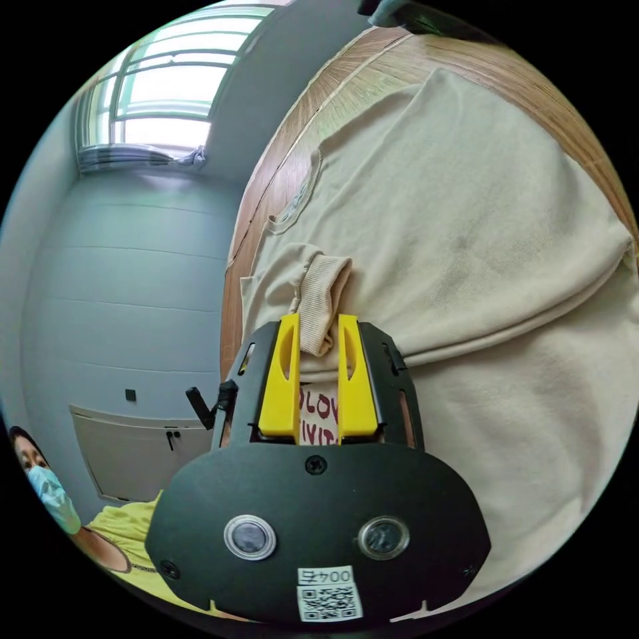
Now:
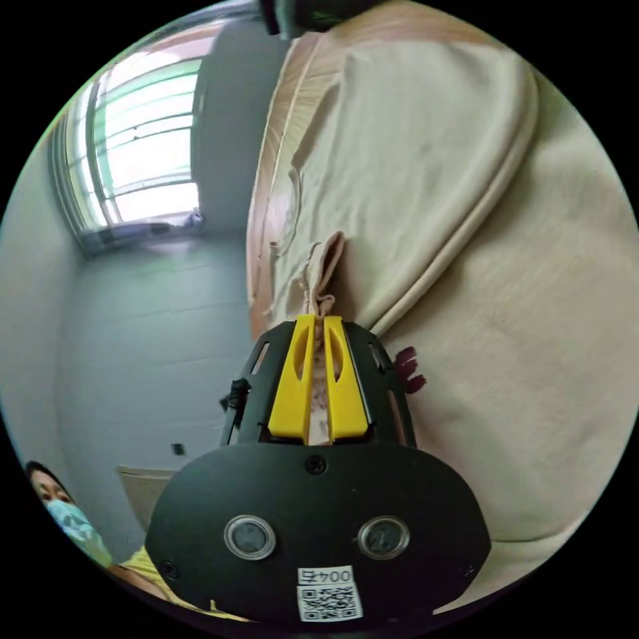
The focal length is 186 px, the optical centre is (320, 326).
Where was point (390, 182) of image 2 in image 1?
[412, 245]
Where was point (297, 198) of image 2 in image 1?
[310, 187]
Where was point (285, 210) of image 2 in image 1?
[292, 190]
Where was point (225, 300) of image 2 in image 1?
[205, 250]
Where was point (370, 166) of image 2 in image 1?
[399, 210]
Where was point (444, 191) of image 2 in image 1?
[456, 294]
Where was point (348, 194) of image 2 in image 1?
[365, 223]
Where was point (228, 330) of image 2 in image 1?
[201, 282]
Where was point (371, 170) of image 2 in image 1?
[399, 217]
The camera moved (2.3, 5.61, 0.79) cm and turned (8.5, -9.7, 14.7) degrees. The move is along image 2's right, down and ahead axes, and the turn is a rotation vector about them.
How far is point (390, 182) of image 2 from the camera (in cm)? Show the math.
Match in image 1: (412, 245)
Lens distortion: too large to triangulate
Estimated depth ≈ 12.7 cm
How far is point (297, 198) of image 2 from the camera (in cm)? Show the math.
Match in image 1: (310, 187)
Lens distortion: too large to triangulate
Estimated depth ≈ 34.2 cm
